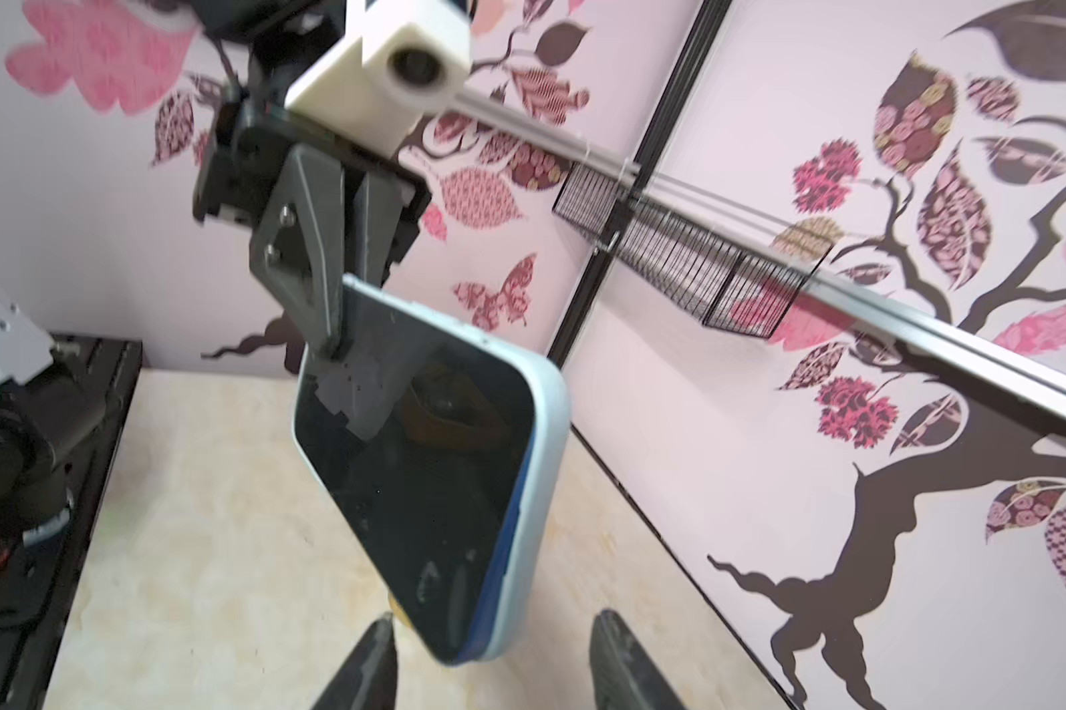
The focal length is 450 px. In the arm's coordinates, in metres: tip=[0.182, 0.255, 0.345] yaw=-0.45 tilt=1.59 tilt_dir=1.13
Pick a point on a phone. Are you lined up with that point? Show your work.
Phone: pixel (418, 477)
Spot straight below the gripper: (476, 656)
Offset right in the picture ~ -0.021 m
Offset up in the picture ~ 0.039 m
Picture right, in the arm's axes = (cos(yaw), sin(yaw)) = (cos(-0.45), sin(-0.45)) = (0.900, -0.435)
Picture up, in the arm's axes = (-sin(yaw), cos(yaw)) = (0.435, 0.900)
Move = offset right * picture right + offset up * picture up = -0.021 * (0.900, -0.435) + 0.039 * (0.435, 0.900) = (-0.002, 0.044) m
Goal = tip + move = (0.182, 0.255) + (-0.002, 0.044) = (0.180, 0.299) m
Distance to move = sqrt((-0.002)**2 + 0.044**2) = 0.044 m
Lined up (within 0.02 m)? 0.044 >= 0.02, so no
